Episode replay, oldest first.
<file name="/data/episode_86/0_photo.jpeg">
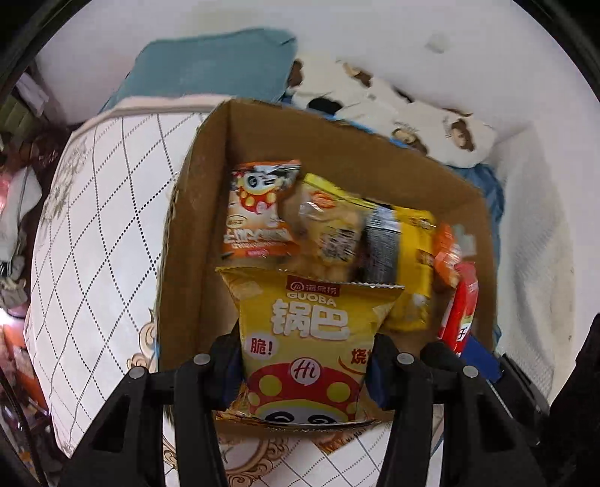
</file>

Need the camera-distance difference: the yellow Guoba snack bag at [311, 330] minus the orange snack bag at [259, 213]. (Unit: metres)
-0.130
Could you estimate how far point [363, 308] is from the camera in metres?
0.091
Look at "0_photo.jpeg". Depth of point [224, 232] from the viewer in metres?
0.221
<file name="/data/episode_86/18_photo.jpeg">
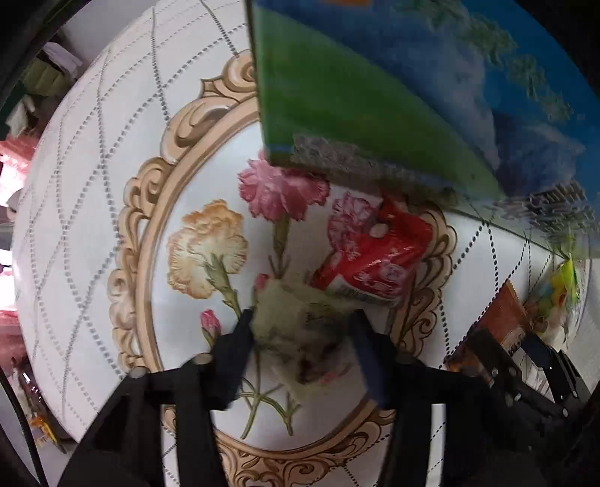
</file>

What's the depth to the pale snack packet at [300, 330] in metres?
0.102
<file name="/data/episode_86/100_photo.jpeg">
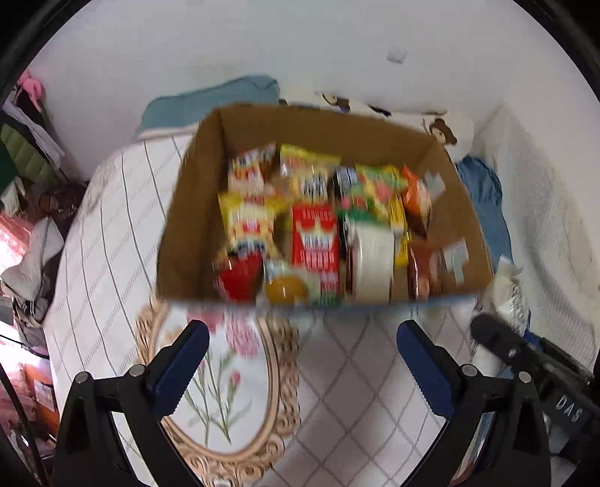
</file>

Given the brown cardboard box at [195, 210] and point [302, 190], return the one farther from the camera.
point [302, 190]
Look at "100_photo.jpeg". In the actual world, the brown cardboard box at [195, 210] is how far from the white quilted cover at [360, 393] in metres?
0.278
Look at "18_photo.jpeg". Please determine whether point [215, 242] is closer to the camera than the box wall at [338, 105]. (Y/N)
N
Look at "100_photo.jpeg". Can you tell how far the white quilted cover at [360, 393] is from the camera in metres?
0.230
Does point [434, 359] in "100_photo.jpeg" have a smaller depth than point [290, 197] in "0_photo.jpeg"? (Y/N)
Y
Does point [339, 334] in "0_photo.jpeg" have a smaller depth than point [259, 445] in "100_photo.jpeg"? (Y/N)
Y
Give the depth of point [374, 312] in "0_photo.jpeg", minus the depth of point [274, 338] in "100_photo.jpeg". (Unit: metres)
-0.156
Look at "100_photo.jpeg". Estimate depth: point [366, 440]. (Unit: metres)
0.208
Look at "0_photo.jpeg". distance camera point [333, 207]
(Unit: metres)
0.237
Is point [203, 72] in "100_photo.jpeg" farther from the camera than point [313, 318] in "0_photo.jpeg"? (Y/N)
Y
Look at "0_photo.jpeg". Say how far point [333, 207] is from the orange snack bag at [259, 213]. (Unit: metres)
0.077
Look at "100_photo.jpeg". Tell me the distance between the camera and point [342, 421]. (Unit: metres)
0.217
